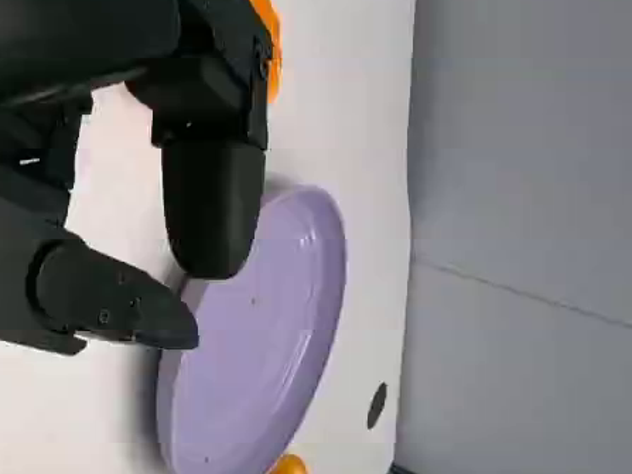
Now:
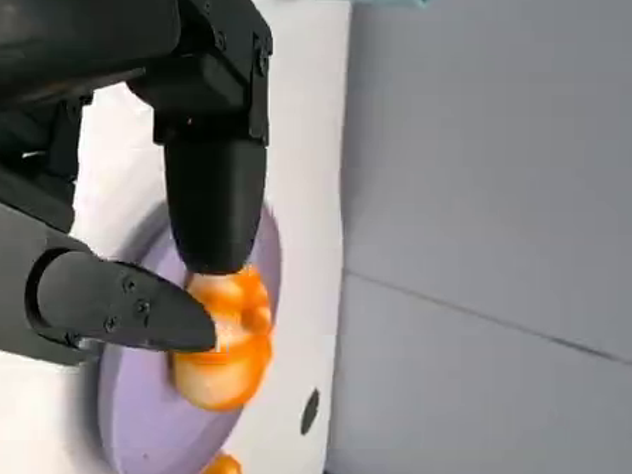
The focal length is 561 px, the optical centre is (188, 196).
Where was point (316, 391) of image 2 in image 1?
[383, 384]
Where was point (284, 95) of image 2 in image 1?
[346, 78]
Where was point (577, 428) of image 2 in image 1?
out of view
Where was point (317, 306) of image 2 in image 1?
[383, 297]
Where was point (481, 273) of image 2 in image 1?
[566, 262]
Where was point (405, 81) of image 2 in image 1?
[478, 56]
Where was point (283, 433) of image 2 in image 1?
[349, 428]
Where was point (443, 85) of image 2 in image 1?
[522, 59]
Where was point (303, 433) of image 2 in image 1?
[369, 427]
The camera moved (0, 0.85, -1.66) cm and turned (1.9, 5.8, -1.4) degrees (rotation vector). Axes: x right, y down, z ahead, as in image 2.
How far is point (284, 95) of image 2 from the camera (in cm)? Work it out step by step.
In image 1: (346, 78)
Lens distortion: small
With the camera's turn undone = (346, 78) rotated by (-1.9, -5.8, 1.4) degrees = (288, 103)
Disparity in y = 103 - 95 = 8 px, too small to triangulate
Depth ~ 41.7 cm
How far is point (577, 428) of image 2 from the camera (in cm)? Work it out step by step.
In image 1: out of view, so can't triangulate
Depth ~ 52.1 cm
